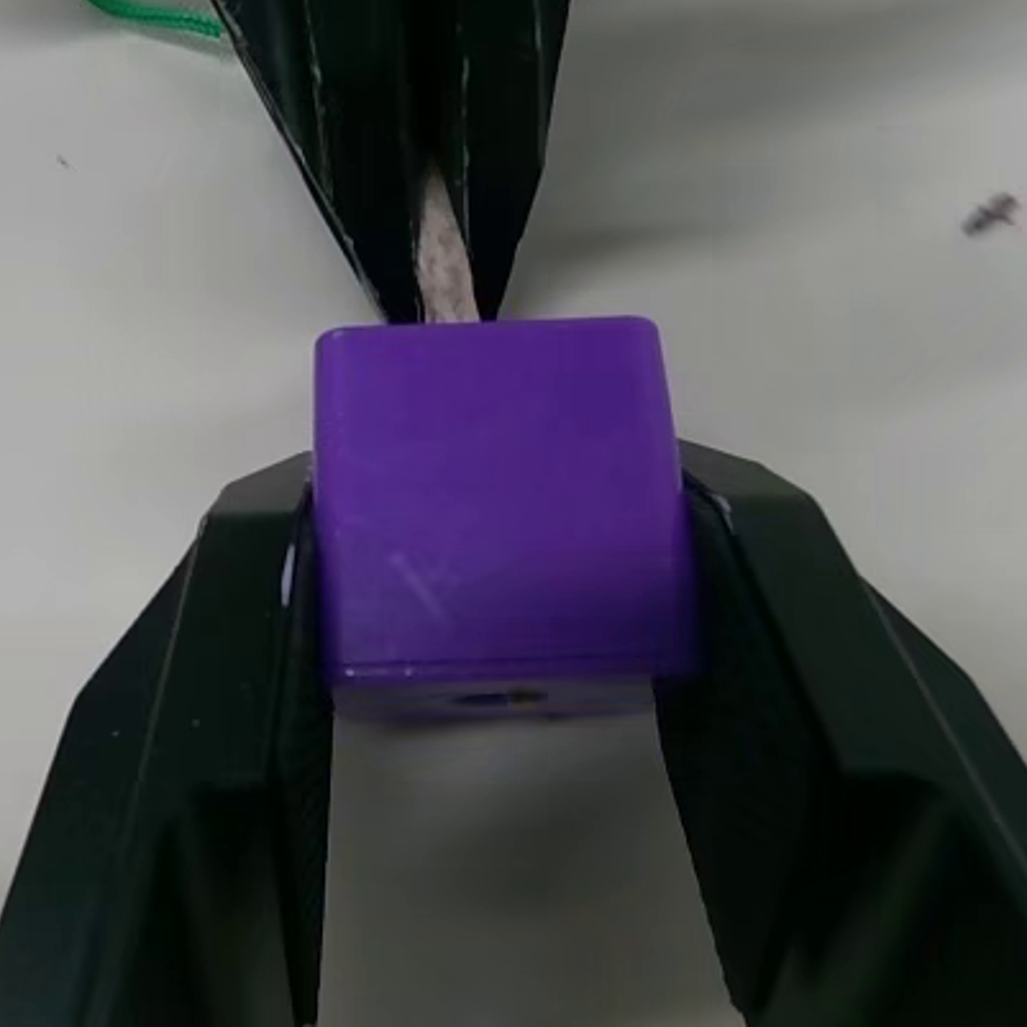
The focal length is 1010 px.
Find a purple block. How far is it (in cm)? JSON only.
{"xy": [500, 508], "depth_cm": 7.4}
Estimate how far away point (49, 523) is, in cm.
10.4
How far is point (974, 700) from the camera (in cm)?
6.1
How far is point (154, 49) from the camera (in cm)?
13.0
